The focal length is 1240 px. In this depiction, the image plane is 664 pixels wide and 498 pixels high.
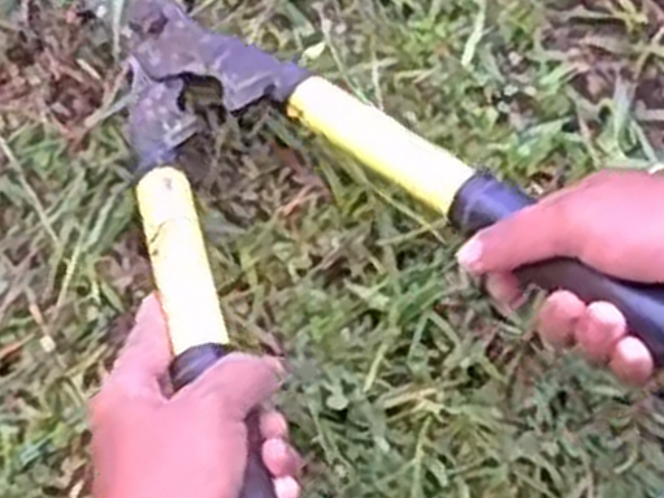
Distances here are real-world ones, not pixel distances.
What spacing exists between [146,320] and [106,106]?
173 millimetres

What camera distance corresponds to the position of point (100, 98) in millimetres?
664

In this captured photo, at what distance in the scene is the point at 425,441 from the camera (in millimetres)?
590

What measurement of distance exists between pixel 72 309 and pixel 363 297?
148mm

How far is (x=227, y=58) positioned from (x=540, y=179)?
171mm

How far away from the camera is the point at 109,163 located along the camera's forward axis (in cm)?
64.4

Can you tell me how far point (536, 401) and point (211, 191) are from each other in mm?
197

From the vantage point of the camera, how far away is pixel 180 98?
630mm

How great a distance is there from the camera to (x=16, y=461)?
610 mm

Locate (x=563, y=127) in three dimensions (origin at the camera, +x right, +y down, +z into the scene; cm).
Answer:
(12.1, -6.3, 64.0)

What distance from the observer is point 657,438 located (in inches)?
22.94

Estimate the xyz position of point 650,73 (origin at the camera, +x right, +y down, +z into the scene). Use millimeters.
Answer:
(166, -91, 640)

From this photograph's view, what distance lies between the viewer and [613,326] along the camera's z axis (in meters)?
0.468

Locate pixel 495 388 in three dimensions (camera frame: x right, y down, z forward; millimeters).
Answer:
(79, 67, 599)

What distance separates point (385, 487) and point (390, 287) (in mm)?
101

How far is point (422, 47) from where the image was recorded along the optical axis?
659 mm

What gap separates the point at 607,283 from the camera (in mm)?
476
